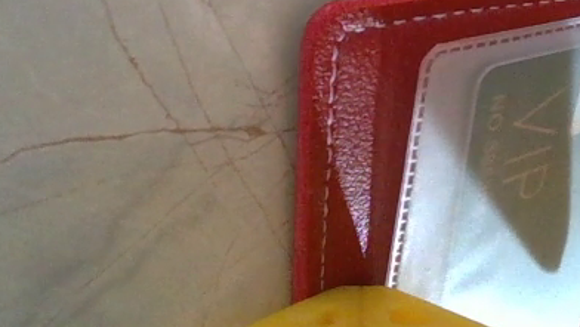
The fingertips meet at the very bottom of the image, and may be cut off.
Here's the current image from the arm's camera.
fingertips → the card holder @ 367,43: 4.7 centimetres
